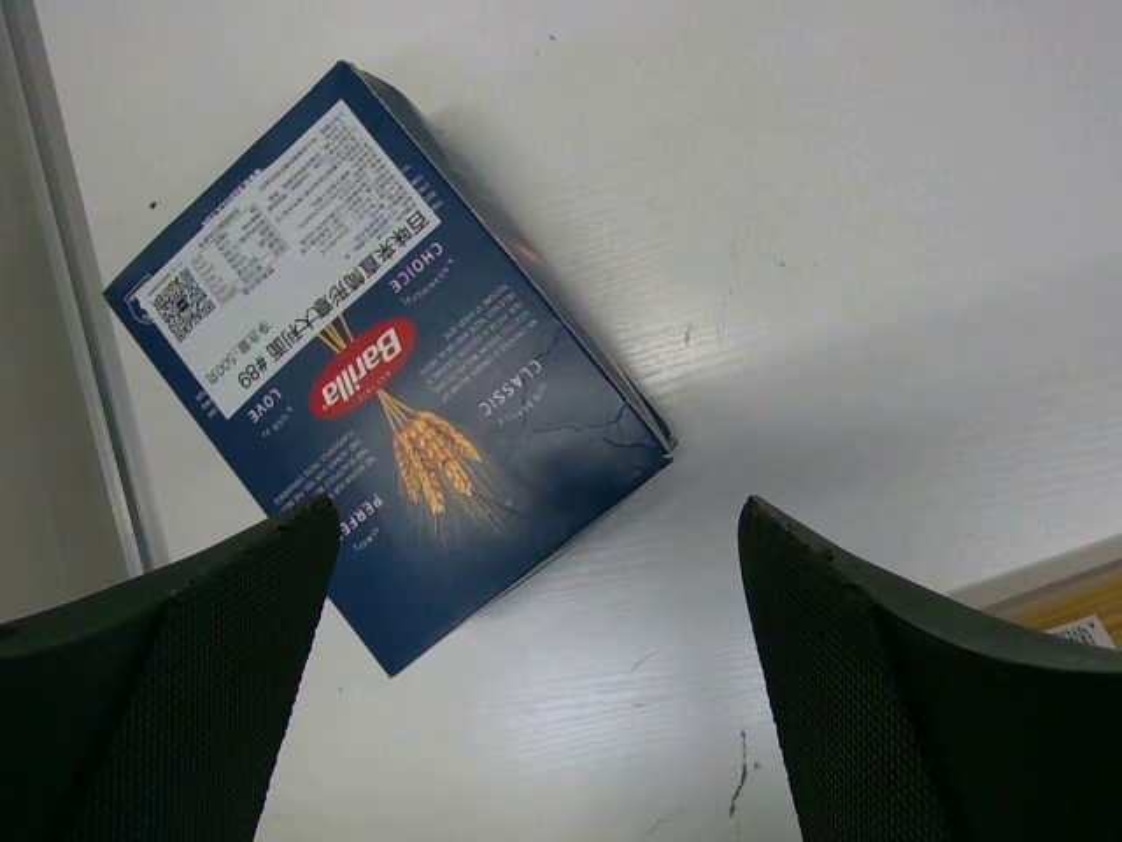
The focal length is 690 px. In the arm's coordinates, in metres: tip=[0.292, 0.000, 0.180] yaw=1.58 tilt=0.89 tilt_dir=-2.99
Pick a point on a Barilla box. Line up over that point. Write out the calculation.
Barilla box: pixel (353, 323)
Spot straight below the gripper: (593, 474)
Error right in the picture ≈ -0.089 m
Error up in the picture ≈ 0.055 m
Picture right, in the arm's axes = (cos(yaw), sin(yaw)) = (cos(1.58), sin(1.58)) = (-0.009, 1.000)
Picture up, in the arm's axes = (-sin(yaw), cos(yaw)) = (-1.000, -0.009)
Move = error right × picture right + error up × picture up = -0.089 × (-0.009, 1.000) + 0.055 × (-1.000, -0.009) = (-0.054, -0.089) m
Goal = tip + move = (0.292, 0.000) + (-0.054, -0.089) = (0.238, -0.089) m
Distance to move = √((-0.054)² + (-0.089)²) = 0.104 m
Lined up before the move (within 0.02 m)? 0.104 ≥ 0.02, so no
